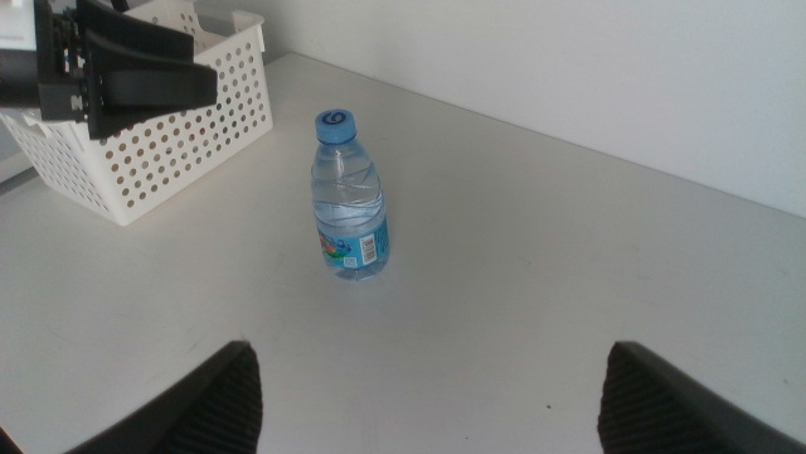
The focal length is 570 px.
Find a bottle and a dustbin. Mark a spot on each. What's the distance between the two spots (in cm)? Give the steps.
Bottle: at (350, 202), depth: about 47.6 cm
Dustbin: at (164, 145), depth: about 61.6 cm
Gap in the image plane: about 22.2 cm
Depth gap = 61.6 - 47.6 = 14.0 cm
Straight-line distance = sqrt(gap in the image plane^2 + depth gap^2) = sqrt(22.2^2 + 14.0^2) = 26.2 cm
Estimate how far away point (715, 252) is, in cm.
54.0
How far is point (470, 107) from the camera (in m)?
0.77
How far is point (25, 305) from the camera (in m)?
0.54
